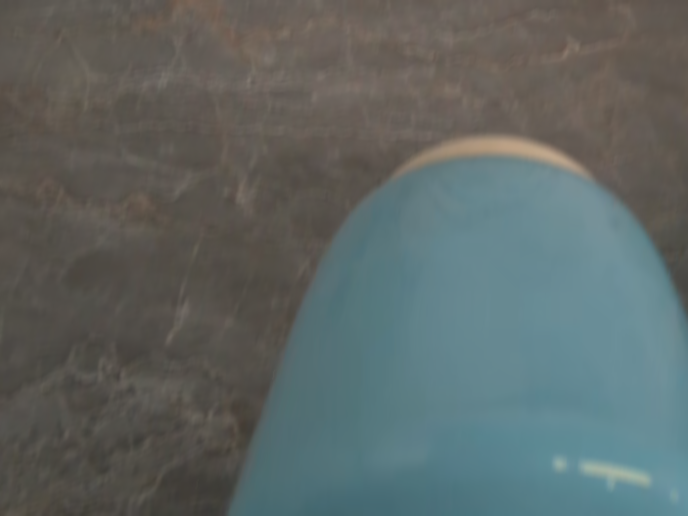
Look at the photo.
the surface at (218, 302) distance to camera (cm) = 19.3
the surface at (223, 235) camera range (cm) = 20.3
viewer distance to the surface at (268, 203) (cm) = 20.9
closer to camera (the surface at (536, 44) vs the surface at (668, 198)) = surface at (668, 198)
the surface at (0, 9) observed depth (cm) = 23.9
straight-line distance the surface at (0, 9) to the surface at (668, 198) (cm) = 23.6
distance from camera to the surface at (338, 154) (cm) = 22.0
